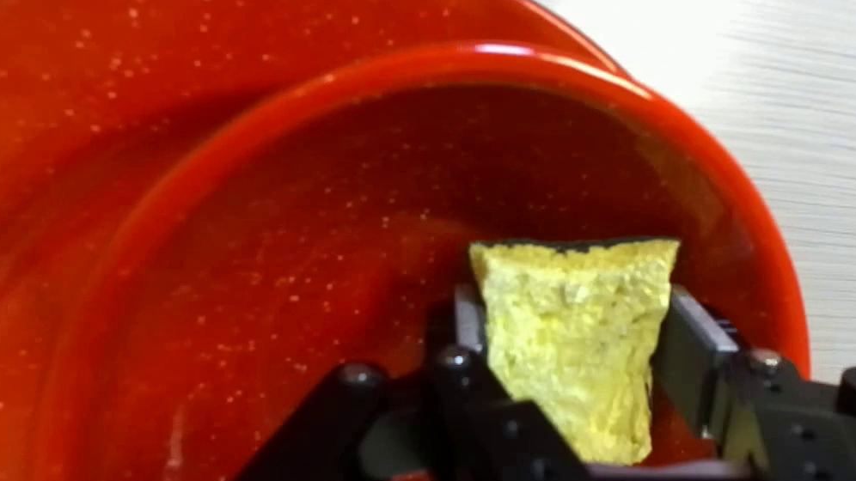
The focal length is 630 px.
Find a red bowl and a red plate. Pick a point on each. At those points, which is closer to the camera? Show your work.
Red bowl: at (281, 258), depth ≈ 15.7 cm
Red plate: at (82, 65), depth ≈ 13.2 cm
Depths: 13.2 < 15.7
Answer: red plate
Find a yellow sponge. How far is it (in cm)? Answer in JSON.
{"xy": [575, 301], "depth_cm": 14.6}
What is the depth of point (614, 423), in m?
0.152
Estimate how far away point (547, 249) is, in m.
0.151
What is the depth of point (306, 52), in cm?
14.5
